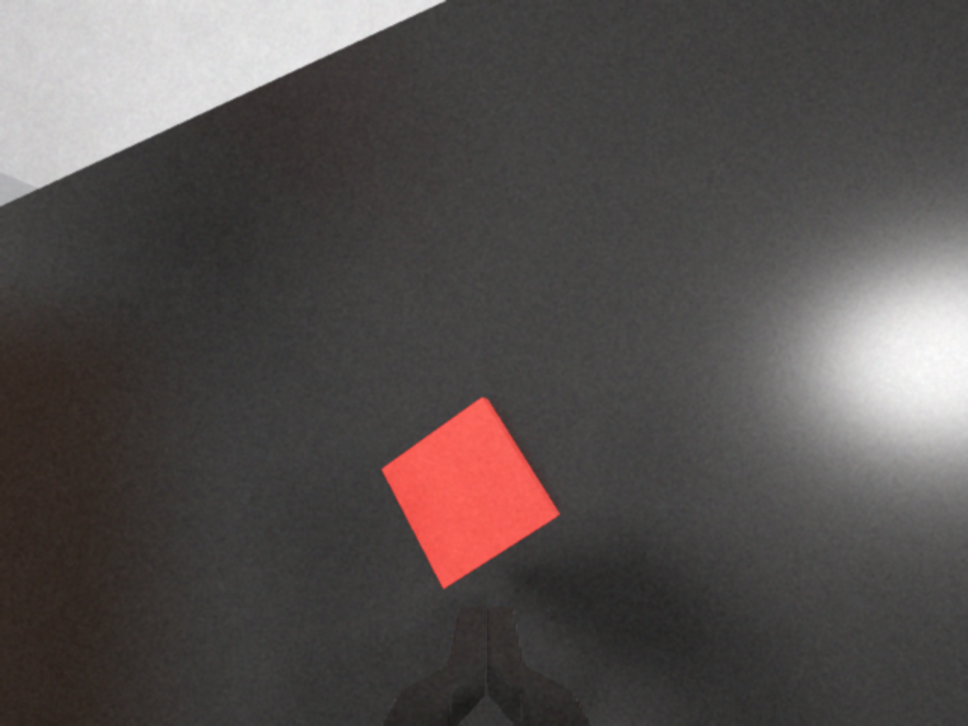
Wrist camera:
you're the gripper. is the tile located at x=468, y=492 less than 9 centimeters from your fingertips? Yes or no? Yes
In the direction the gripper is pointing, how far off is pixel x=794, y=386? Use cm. 1.7
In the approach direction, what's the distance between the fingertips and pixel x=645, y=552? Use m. 0.014
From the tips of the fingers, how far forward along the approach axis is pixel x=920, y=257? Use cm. 1.7
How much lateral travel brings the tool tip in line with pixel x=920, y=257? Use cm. right: 13.1
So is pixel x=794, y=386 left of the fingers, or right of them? right
